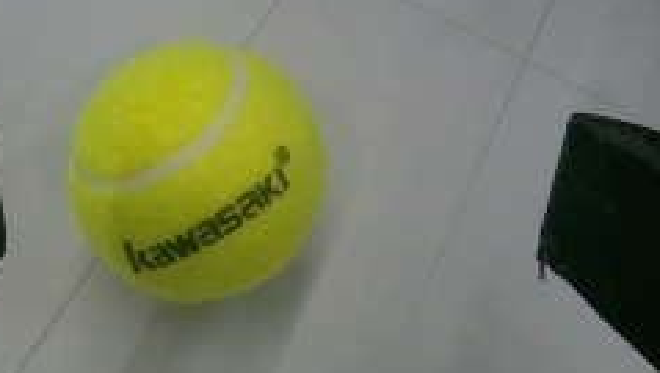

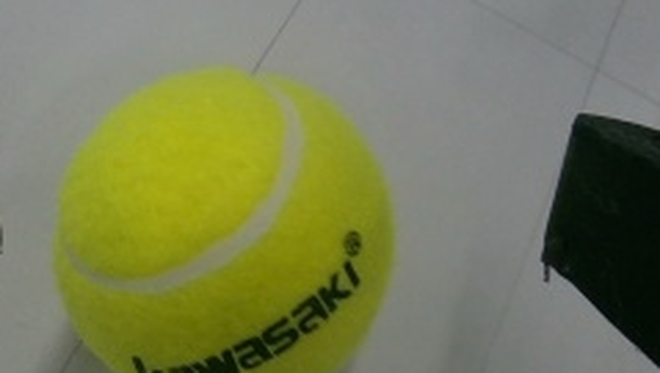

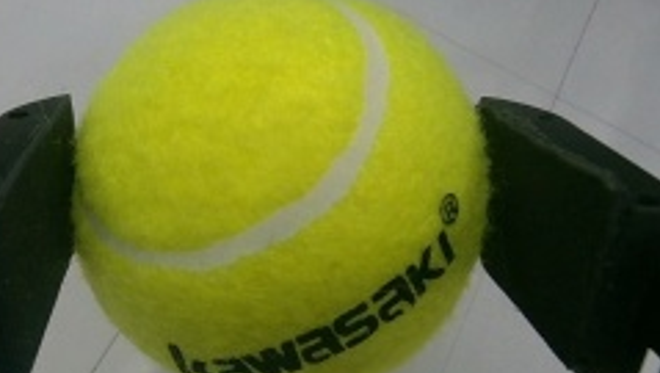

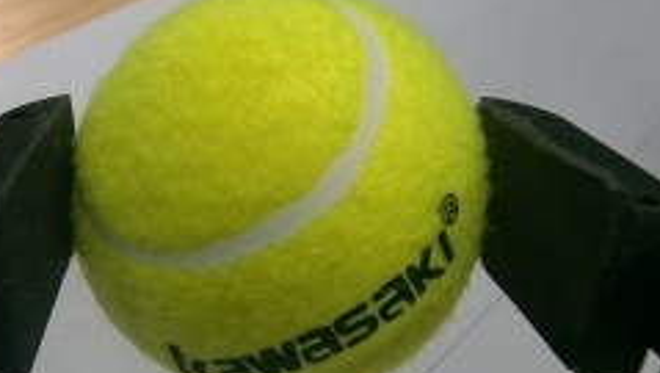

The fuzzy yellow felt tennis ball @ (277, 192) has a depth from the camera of 6 centimeters.
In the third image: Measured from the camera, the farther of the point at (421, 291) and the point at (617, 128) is the point at (617, 128).
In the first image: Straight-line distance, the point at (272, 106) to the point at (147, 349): 8 centimeters.
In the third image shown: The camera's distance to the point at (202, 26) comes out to 7 centimeters.
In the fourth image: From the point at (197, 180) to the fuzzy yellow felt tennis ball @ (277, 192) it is 1 centimeter.
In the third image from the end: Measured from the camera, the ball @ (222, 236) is 9 centimeters away.
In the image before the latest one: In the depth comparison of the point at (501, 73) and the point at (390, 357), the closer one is the point at (390, 357).
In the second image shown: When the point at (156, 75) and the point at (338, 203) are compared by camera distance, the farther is the point at (156, 75).
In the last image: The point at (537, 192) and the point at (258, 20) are 5 centimeters apart.
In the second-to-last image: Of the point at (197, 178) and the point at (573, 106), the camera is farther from the point at (573, 106).
